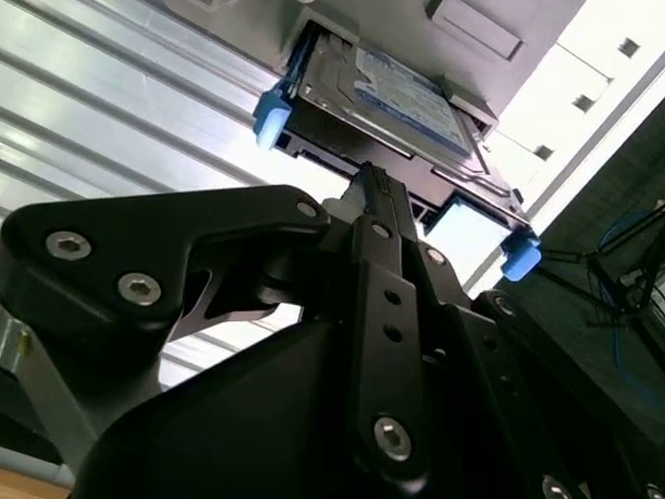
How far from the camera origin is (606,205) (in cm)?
123.0

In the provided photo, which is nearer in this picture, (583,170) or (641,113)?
(641,113)

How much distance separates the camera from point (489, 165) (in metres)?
0.216

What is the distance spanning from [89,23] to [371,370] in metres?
0.315

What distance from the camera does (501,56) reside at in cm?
28.3

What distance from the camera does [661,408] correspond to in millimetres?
1663

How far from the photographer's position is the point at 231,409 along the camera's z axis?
0.067 meters

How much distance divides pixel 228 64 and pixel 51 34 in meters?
0.110

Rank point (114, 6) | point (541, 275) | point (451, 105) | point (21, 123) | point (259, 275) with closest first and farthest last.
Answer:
point (259, 275) → point (451, 105) → point (114, 6) → point (21, 123) → point (541, 275)

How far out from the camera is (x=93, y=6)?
0.963 feet

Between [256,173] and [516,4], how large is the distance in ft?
0.644

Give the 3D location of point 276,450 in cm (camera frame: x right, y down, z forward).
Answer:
(-0.7, 2.6, 6.4)

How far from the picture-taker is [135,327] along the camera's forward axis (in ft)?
0.230

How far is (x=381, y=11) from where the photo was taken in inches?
11.04

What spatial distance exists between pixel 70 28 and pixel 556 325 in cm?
148.7

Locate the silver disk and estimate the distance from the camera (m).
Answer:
(331, 73), 0.198 m

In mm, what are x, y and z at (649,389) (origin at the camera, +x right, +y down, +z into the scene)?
(1046, 462, 1618)

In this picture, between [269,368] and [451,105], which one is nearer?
[269,368]
